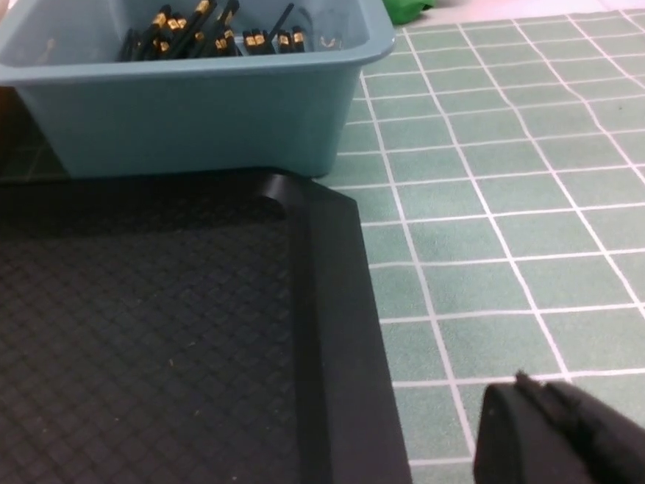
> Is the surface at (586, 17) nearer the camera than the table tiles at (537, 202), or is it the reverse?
The table tiles at (537, 202).
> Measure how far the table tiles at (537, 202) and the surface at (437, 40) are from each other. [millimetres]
259 millimetres.
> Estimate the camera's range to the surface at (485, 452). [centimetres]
10.3 centimetres.
